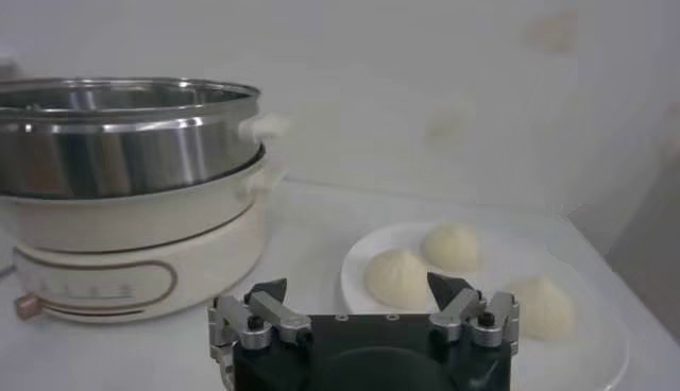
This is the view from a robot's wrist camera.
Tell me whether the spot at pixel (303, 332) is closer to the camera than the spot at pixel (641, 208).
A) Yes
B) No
A) Yes
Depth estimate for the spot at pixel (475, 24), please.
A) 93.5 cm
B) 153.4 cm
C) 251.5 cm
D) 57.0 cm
D) 57.0 cm
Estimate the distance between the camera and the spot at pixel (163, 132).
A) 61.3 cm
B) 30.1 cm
B) 30.1 cm
